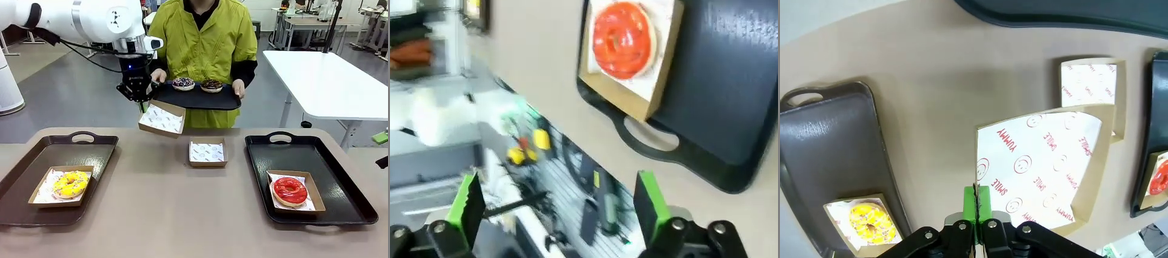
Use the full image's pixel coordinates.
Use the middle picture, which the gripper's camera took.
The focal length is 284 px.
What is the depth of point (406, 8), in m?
3.623
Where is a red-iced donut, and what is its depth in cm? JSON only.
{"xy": [622, 40], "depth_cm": 31.5}
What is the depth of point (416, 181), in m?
4.535
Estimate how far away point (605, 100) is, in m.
0.394
